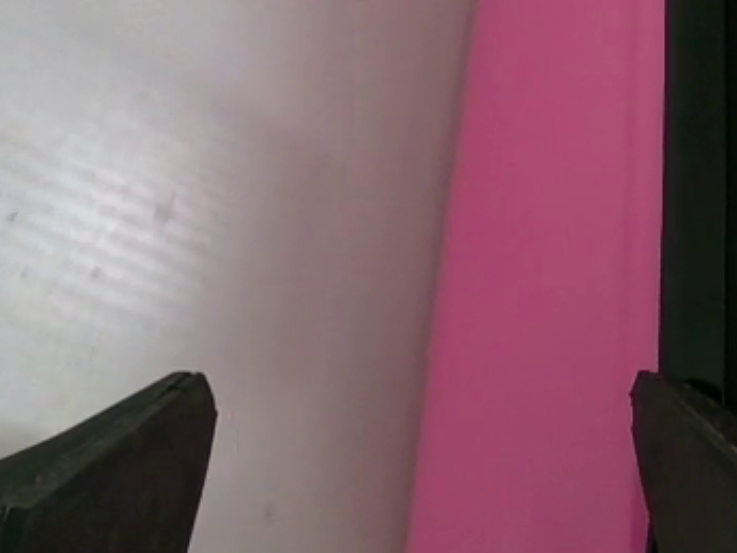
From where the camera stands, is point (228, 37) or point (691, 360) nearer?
point (691, 360)

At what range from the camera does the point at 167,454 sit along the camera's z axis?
12.9 centimetres

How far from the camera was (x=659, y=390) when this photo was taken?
0.130 meters

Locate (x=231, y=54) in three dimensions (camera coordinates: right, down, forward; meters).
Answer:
(-0.035, -0.057, 0.221)

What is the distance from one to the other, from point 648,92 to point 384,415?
11.7 cm

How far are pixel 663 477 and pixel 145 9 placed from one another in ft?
0.534

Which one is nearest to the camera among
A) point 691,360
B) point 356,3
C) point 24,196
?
point 691,360

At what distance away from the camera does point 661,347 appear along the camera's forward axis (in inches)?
5.52

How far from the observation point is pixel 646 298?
15.0cm

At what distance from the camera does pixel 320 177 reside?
9.11 inches

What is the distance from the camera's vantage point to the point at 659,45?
0.162 meters

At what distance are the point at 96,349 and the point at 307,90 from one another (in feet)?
0.292

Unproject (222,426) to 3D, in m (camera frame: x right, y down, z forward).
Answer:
(-0.036, 0.037, 0.210)

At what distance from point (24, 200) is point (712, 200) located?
0.145 m

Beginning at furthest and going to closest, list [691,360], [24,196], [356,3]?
[356,3] > [24,196] > [691,360]

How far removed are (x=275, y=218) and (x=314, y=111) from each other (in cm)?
3.3

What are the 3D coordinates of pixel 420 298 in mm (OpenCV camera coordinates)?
(16, 7, 245)

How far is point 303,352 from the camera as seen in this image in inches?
8.80

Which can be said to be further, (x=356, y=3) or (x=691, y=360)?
(x=356, y=3)

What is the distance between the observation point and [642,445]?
0.459 feet

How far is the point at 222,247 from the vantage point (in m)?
0.215

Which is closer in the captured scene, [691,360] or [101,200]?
[691,360]

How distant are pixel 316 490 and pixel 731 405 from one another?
0.403 feet
